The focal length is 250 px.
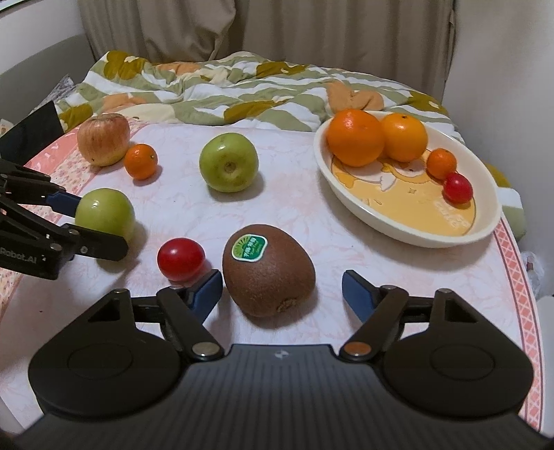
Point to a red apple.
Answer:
[103,138]

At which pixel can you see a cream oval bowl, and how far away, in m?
[412, 232], 0.158 m

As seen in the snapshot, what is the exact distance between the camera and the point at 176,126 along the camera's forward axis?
12.74 inches

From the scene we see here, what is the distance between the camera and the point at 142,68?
2.825 ft

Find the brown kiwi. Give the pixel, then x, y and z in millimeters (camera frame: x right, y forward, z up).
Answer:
[269,275], at (-6, 133, -33)

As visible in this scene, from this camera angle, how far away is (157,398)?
0.037 m

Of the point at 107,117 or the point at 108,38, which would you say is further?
the point at 108,38

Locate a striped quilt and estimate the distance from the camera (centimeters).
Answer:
[242, 90], 86.1 centimeters

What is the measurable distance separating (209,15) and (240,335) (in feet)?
4.505

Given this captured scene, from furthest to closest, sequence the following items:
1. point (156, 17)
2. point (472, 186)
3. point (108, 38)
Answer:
point (108, 38), point (156, 17), point (472, 186)

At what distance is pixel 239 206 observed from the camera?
22.1 cm

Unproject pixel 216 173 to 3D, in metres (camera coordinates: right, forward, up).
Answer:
(-0.052, 0.207, 0.032)

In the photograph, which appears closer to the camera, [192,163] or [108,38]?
[192,163]

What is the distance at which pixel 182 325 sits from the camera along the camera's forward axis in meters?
0.068

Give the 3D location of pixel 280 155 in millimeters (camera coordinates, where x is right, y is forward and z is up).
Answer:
(0, 273, 62)

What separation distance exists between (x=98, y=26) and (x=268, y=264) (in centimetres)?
185.0

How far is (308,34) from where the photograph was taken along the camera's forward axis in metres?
1.109

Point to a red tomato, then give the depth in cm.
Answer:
(181, 258), 15.5 cm

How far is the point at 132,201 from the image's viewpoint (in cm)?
22.4

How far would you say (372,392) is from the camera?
0.041m

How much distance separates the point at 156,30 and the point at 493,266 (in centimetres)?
161.2

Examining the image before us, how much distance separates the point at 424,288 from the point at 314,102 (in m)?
0.661
